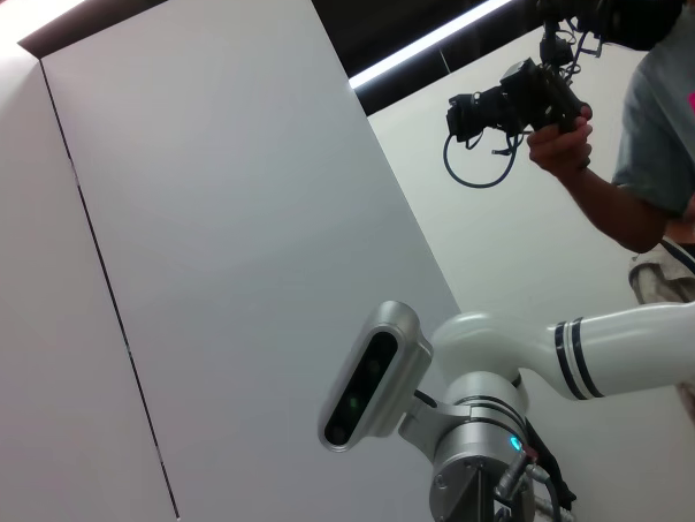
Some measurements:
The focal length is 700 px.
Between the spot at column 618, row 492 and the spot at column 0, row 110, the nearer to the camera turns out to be the spot at column 0, row 110.
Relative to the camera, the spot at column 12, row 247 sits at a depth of 0.802 m.
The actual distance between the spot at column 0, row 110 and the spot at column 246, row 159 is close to 0.323 m.
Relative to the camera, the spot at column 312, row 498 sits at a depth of 0.813 m.
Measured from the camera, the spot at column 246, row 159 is 0.969 m away.
